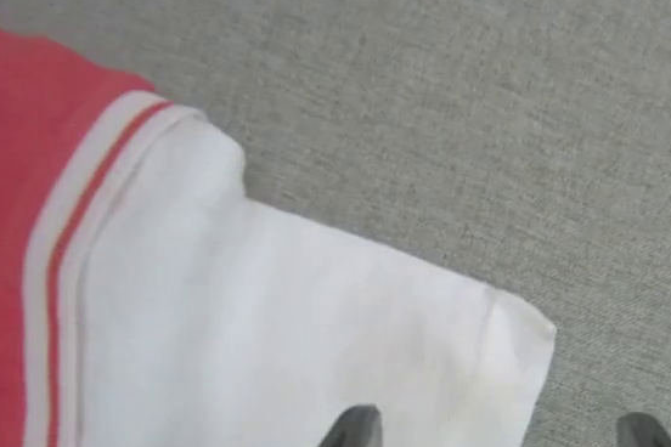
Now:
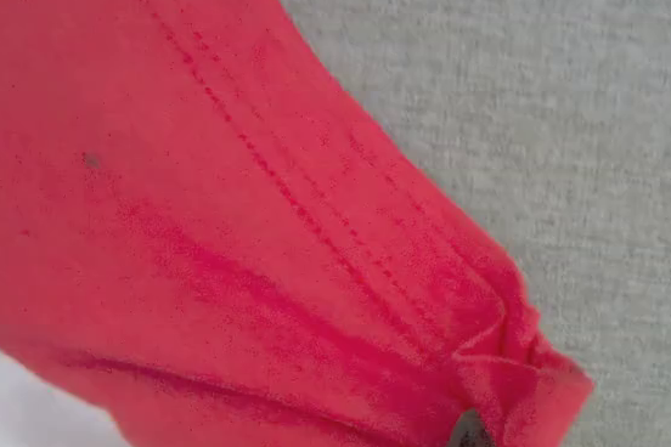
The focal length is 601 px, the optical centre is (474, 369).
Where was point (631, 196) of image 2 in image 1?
out of view
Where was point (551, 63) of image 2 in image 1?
out of view
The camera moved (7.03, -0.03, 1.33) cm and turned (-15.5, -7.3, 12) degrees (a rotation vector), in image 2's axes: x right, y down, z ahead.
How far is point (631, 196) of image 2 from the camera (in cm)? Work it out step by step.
In image 1: out of view, so can't triangulate
Estimated depth ≈ 13.1 cm
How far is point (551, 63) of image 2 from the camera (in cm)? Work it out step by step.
In image 1: out of view, so can't triangulate
Estimated depth ≈ 12.4 cm
